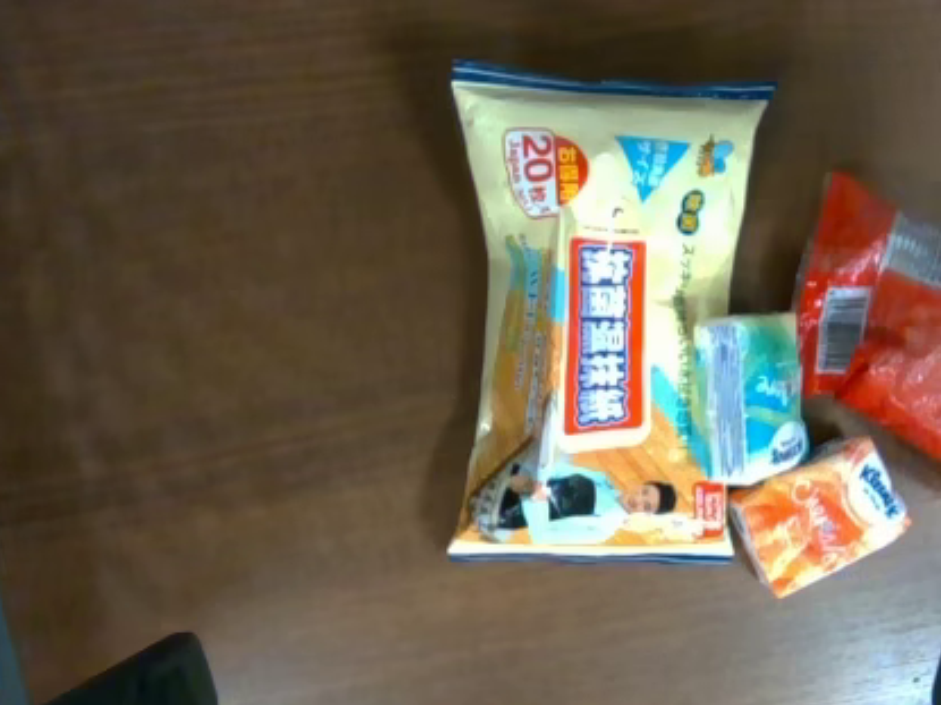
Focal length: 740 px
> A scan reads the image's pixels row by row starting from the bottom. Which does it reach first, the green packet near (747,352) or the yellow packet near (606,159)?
the green packet
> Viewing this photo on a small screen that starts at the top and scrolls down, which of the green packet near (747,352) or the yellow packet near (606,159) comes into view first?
the yellow packet
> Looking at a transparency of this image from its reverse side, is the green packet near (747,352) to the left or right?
left
